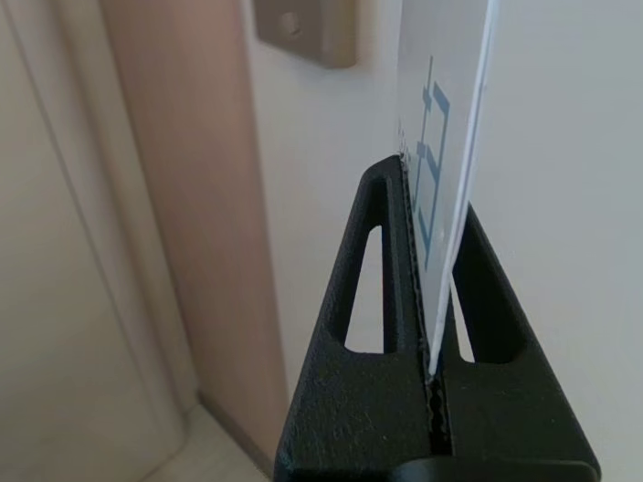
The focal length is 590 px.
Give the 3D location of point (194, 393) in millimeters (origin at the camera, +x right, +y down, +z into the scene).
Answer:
(-217, 261, 1034)

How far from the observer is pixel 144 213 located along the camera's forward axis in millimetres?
703

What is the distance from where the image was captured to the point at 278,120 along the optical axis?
427 mm

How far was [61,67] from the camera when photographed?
51.3 cm

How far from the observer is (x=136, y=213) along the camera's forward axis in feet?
2.26

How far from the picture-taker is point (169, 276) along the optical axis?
81.9cm

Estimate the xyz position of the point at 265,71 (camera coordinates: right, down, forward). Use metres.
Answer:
(-0.039, -0.118, 0.407)

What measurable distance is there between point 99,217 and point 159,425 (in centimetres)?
43.1

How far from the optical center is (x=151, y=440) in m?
0.94

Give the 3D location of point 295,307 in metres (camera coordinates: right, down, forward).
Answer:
(-0.025, 0.064, 0.582)

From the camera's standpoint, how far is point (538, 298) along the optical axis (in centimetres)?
32.0

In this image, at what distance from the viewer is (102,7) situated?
52.9 cm

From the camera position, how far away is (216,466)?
1.02m
